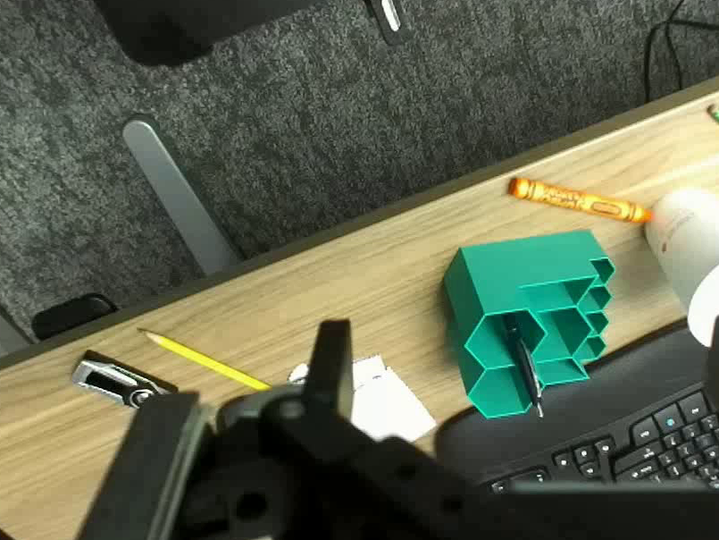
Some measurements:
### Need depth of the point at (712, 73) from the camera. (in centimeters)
From where the picture was taken, the point at (712, 73) is about 127.3 cm away.

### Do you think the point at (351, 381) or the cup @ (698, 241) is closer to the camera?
The nearer to the camera, of the point at (351, 381) and the cup @ (698, 241), is the point at (351, 381).

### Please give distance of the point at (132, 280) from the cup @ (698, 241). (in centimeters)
A straight line from the point at (132, 280) to the cup @ (698, 241) would be 122.8 cm long.

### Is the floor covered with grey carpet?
Yes, it is.

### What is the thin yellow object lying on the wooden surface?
It is a pencil.

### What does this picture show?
It shows a wooden desk seen from above, with a green honeycomb-shaped holder, a crayon, a pencil, a black keyboard and other small items, and a dark gripper in the foreground.

